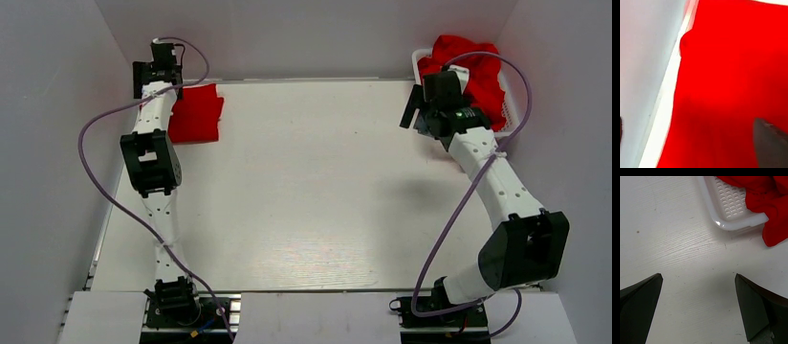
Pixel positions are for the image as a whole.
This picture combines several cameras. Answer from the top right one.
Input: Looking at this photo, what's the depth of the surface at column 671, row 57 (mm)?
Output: 285 mm.
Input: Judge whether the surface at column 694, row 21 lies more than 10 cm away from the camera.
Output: Yes.
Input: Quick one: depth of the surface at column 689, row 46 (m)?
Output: 0.273 m.
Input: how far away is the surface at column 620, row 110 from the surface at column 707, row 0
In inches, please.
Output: 6.2 in.
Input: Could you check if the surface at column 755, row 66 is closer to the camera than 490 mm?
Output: Yes.
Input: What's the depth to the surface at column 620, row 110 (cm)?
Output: 27.9 cm.
